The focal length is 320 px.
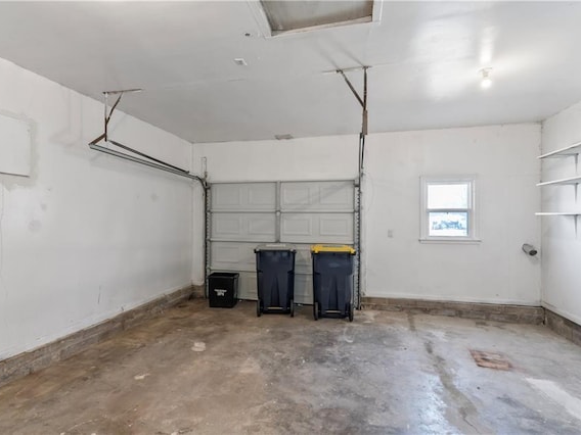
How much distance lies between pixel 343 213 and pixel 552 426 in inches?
132

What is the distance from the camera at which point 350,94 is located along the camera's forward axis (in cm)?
340

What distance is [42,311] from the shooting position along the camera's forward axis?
2855 millimetres

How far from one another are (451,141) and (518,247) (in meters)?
1.76

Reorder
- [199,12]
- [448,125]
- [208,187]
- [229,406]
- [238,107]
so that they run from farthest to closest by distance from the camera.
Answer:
[208,187], [448,125], [238,107], [229,406], [199,12]

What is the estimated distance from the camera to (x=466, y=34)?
2263mm

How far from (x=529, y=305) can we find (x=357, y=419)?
12.0ft

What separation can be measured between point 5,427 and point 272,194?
4050 mm

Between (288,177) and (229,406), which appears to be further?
(288,177)

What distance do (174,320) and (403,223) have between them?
363 cm

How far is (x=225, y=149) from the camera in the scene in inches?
215

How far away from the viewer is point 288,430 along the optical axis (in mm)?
2065

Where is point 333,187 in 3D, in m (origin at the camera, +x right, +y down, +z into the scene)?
(0.69, -0.48, 5.10)

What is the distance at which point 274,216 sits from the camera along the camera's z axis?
17.3 feet

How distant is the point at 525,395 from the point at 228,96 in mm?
3816

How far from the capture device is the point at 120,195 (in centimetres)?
382

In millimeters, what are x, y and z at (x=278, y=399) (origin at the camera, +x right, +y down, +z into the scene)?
(-94, 1397, 2412)

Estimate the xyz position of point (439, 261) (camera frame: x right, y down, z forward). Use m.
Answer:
(2.20, 0.66, 4.78)

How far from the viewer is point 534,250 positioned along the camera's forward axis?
4440 mm

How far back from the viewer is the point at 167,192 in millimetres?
4842

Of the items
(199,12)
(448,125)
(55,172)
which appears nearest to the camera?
(199,12)

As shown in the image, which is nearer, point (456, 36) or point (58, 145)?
point (456, 36)

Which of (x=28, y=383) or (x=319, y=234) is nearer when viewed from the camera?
(x=28, y=383)
